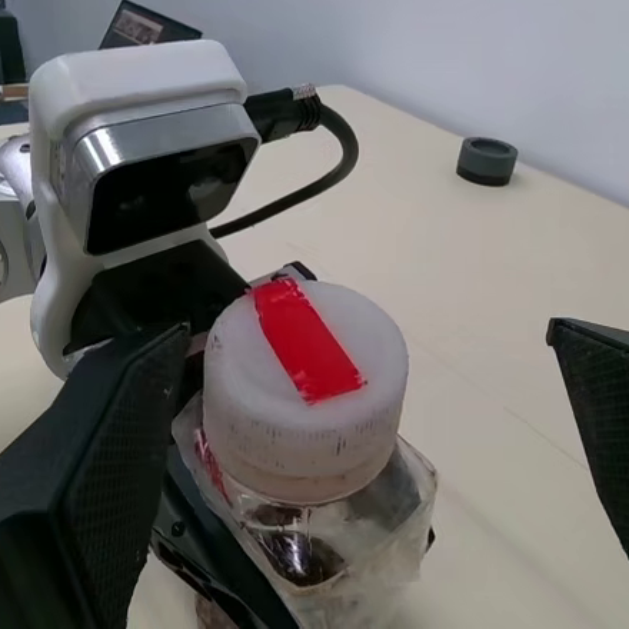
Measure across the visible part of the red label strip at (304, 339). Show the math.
True span ≈ 1.1 cm
Edge pixels: (278, 358), (325, 326)
Span in the image = √((325 − 278)² + (358 − 326)²) = 57 px
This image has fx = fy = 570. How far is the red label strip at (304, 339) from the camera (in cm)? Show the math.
Depth = focal length × true span ÷ span in the image = 570 × 1.1 ÷ 57 = 11.0 cm
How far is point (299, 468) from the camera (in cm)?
10.0
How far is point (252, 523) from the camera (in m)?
0.116
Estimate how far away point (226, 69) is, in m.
0.129
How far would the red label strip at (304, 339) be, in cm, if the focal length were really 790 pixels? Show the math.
Depth = focal length × true span ÷ span in the image = 790 × 1.1 ÷ 57 = 15.2 cm
